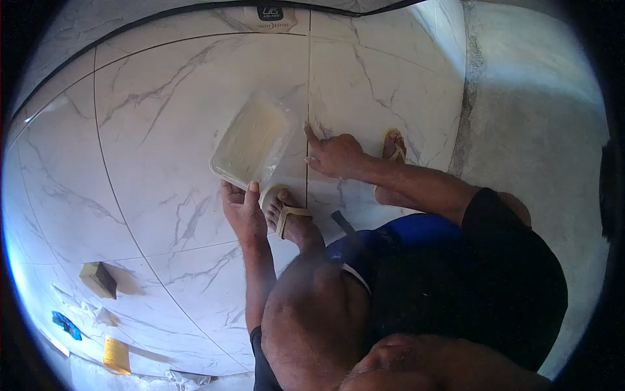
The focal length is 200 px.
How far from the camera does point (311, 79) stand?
393 millimetres

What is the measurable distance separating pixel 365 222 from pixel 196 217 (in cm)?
52.7

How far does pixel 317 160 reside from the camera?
436 mm

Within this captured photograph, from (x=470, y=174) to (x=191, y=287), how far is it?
3.863ft

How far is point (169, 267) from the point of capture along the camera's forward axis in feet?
1.456

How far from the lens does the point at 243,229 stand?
1.123 feet

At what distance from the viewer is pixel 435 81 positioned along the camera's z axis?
20.96 inches

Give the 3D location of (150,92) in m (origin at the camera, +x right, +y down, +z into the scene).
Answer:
(-0.313, -0.194, 0.266)

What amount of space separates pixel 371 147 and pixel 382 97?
148 millimetres

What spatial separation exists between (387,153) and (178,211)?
58.2 centimetres

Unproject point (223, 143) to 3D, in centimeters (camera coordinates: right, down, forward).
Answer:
(-15.9, -8.9, 34.1)

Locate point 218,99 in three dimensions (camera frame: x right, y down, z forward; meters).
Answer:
(-0.178, -0.180, 0.337)

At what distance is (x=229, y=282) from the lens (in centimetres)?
56.2

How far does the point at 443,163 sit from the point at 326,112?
64.9 centimetres

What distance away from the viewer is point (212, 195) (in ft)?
1.383

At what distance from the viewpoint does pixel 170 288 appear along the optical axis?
472mm

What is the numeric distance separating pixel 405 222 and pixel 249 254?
0.400 meters

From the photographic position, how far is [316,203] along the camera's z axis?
21.46 inches
